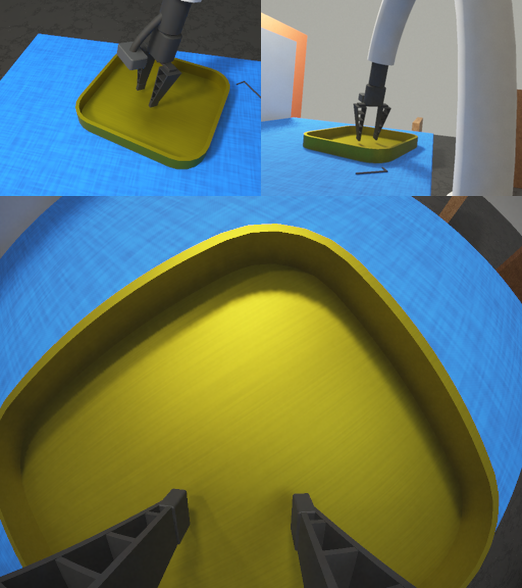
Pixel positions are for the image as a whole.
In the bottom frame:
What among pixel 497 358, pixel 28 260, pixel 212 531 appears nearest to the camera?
pixel 212 531

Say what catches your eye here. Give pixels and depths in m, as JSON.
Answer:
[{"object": "tray", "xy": [249, 419], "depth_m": 0.120}]

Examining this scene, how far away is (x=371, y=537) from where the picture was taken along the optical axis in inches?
4.18

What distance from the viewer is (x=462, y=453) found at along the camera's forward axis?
101 millimetres

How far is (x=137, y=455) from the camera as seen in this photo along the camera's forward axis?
0.114 m

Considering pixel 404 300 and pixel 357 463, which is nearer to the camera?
pixel 357 463

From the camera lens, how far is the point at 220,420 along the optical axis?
0.392ft

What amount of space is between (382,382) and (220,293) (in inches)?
4.32

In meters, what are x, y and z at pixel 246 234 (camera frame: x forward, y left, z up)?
(0.113, 0.008, 0.088)

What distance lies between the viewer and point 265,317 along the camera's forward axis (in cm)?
13.2

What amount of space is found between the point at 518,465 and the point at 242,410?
0.249 m

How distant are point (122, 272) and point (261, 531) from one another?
0.198m

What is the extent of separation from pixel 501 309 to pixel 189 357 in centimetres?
30.5

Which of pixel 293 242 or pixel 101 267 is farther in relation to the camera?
pixel 101 267

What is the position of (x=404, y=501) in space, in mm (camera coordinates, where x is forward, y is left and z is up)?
(110, -83, -64)

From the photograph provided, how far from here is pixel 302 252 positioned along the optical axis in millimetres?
125

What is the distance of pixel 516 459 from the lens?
117 mm

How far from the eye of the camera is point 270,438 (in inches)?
4.64
